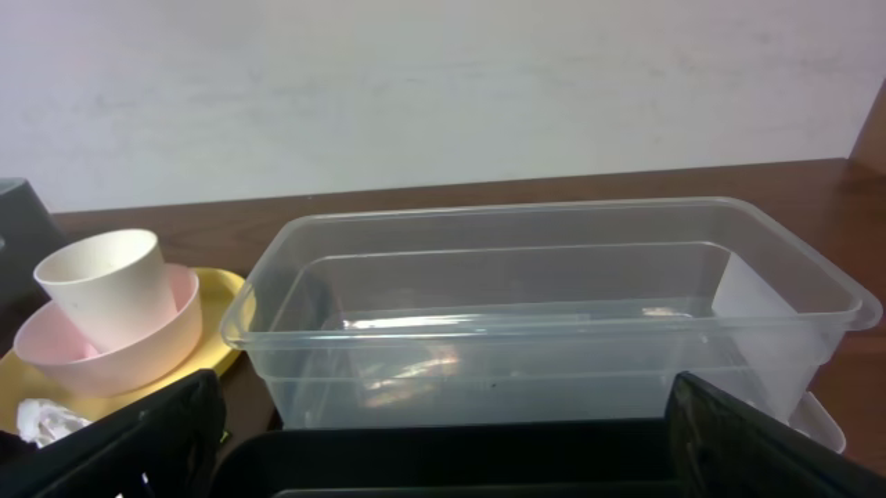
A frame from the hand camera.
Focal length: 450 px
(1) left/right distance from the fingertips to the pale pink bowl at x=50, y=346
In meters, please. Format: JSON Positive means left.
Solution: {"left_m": 0.276}
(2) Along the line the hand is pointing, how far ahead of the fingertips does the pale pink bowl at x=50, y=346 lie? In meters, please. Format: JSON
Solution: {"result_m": 0.183}
